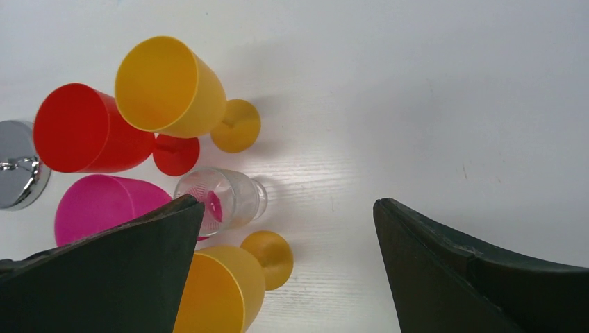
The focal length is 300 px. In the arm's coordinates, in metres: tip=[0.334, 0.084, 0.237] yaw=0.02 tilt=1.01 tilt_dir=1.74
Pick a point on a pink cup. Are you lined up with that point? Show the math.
Pink cup: at (105, 200)
Where the gripper would land, going straight down: (333, 201)
Offset right in the image ≈ -0.208 m
Offset up in the image ≈ -0.001 m
Image right, in the arm's axes = (cos(yaw), sin(yaw)) = (cos(0.02), sin(0.02)) = (1.000, 0.020)
Image up, in the arm's axes = (-sin(yaw), cos(yaw)) = (-0.020, 1.000)
Move = offset right × image right + offset up × image up = -0.208 × (1.000, 0.020) + (-0.001) × (-0.020, 1.000) = (-0.208, -0.005) m
Target = tip + move = (0.334, 0.084) + (-0.208, -0.005) = (0.126, 0.079) m
Distance to move = √((-0.208)² + (-0.005)²) = 0.208 m
Lined up (within 0.02 m)? 0.208 ≥ 0.02, so no
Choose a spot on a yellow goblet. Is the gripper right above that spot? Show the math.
Yellow goblet: at (172, 103)
Where the gripper would land, going straight down: (333, 201)
Offset right in the image ≈ -0.152 m
Offset up in the image ≈ 0.099 m
Image right, in the arm's axes = (cos(yaw), sin(yaw)) = (cos(0.02), sin(0.02)) = (1.000, 0.020)
Image up, in the arm's axes = (-sin(yaw), cos(yaw)) = (-0.020, 1.000)
Move = offset right × image right + offset up × image up = -0.152 × (1.000, 0.020) + 0.099 × (-0.020, 1.000) = (-0.154, 0.096) m
Target = tip + move = (0.334, 0.084) + (-0.154, 0.096) = (0.180, 0.180) m
Distance to move = √((-0.154)² + 0.096²) = 0.181 m
Lined up (within 0.02 m)? 0.181 ≥ 0.02, so no
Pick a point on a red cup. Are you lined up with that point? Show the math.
Red cup: at (87, 140)
Where the gripper would land, going straight down: (333, 201)
Offset right in the image ≈ -0.226 m
Offset up in the image ≈ 0.058 m
Image right, in the arm's axes = (cos(yaw), sin(yaw)) = (cos(0.02), sin(0.02)) = (1.000, 0.020)
Image up, in the arm's axes = (-sin(yaw), cos(yaw)) = (-0.020, 1.000)
Move = offset right × image right + offset up × image up = -0.226 × (1.000, 0.020) + 0.058 × (-0.020, 1.000) = (-0.227, 0.053) m
Target = tip + move = (0.334, 0.084) + (-0.227, 0.053) = (0.107, 0.137) m
Distance to move = √((-0.227)² + 0.053²) = 0.233 m
Lined up (within 0.02 m)? 0.233 ≥ 0.02, so no
